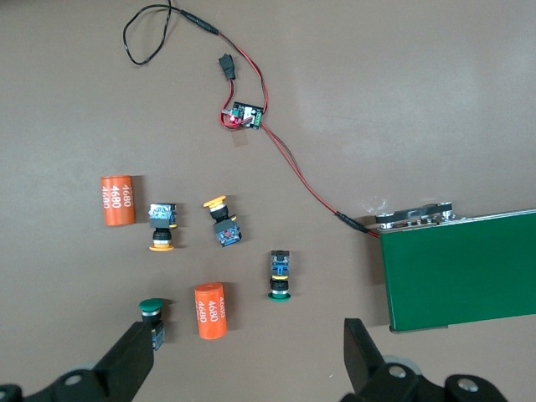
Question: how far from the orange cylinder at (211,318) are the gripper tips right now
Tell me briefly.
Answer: 15.0 in in a straight line.

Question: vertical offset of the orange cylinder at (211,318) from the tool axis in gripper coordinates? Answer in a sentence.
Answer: Go 5.9 in down.

